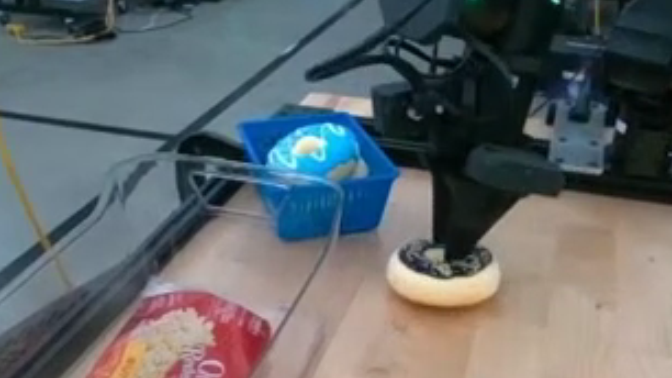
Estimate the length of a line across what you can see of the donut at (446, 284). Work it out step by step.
Actual size ≈ 8.2 cm
Edges: (387, 268), (498, 282)
Apparent size = sqrt((498 - 387)^2 + (282 - 268)^2) = 112 px
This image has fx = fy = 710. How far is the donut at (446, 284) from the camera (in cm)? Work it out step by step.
Distance = focal length * actual size / apparent size = 710 * 8.2 / 112 = 52.0 cm
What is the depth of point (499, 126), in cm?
46.9
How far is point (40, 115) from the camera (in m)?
3.098
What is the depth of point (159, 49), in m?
3.852
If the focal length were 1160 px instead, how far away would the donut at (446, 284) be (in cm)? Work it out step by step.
Distance = focal length * actual size / apparent size = 1160 * 8.2 / 112 = 84.9 cm
